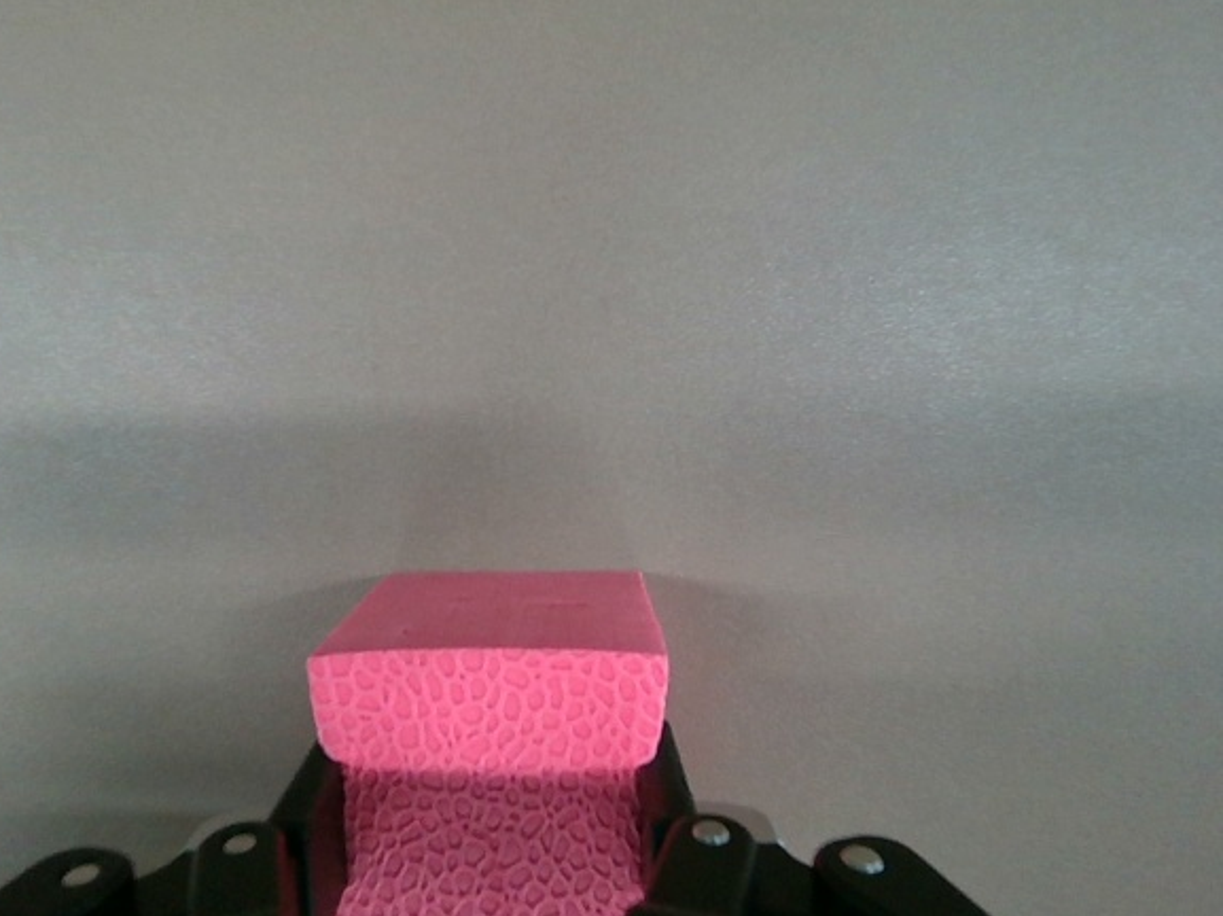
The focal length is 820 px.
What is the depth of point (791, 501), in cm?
19.1
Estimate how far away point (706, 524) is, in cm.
19.2
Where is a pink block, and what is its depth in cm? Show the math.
Position in the image: (456, 671)
Edge pixels: (310, 673), (666, 673)
Apparent span = 666 − 310 = 356 px
Real span ≈ 6.0 cm
Distance = focal length × real span / apparent span = 820 × 6.0 / 356 = 13.8 cm
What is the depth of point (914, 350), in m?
0.187
